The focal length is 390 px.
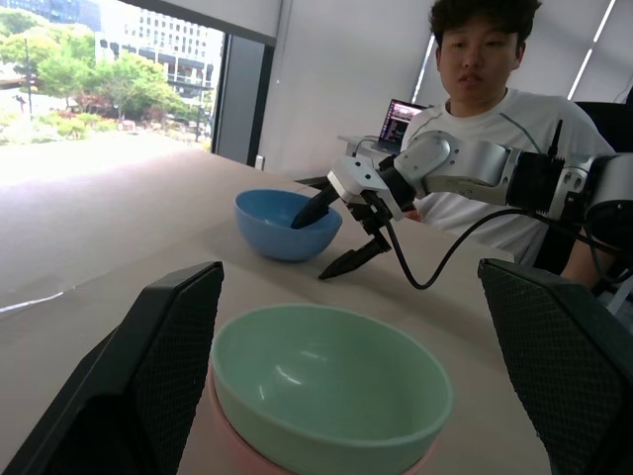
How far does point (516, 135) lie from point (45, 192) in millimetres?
841

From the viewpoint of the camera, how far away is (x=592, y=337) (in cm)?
6.3

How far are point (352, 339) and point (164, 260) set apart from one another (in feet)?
0.704

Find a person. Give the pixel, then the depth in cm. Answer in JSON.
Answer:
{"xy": [494, 118], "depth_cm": 82.5}

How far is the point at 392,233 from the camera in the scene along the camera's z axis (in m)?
0.387

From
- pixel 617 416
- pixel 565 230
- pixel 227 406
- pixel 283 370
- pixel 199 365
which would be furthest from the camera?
pixel 565 230

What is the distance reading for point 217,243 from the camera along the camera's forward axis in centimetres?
44.6

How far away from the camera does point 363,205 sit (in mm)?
386

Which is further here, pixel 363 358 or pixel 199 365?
pixel 363 358

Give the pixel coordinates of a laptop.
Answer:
[403, 112]

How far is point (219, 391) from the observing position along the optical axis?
19.6cm

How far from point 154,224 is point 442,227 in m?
0.613

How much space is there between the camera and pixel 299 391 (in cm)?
26.1

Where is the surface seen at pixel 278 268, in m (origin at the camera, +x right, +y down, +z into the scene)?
(-0.043, 0.035, 0.435)

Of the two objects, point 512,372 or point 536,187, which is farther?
point 536,187

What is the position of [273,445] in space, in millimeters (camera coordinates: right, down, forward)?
(-20, 94, 173)

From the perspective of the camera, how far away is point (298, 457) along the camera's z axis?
6.70 inches

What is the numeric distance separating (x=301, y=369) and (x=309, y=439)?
111 millimetres

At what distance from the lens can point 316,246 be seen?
1.434 ft
